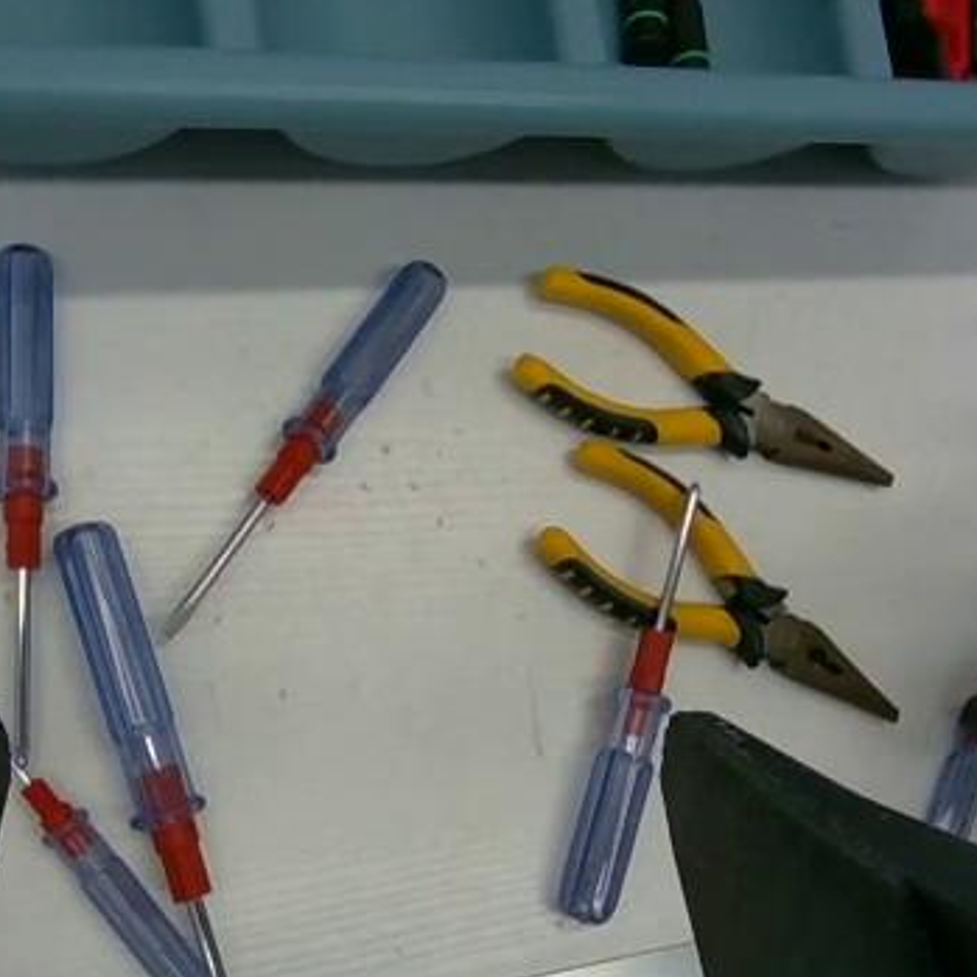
Viewed upside down, would the small screwdriver @ (407,306) look lower in the photo than the long screwdriver @ (90,555)? Answer: yes
After the wrist spins the camera half a turn around its viewing axis, where would the small screwdriver @ (407,306) be relative to the long screwdriver @ (90,555): right or left? Answer: left
If the two vertical halves of the frame changed places, would the long screwdriver @ (90,555) be found to the right of the centre line? Answer: yes
Right or left: which direction should I push the blue-and-red screwdriver @ (20,488) to close its gap with the photo's centre line? Answer: right
From the camera's view, to catch the blue-and-red screwdriver @ (20,488) before it topples sideways into the small screwdriver @ (407,306), put the support on its left or right side? Answer: right
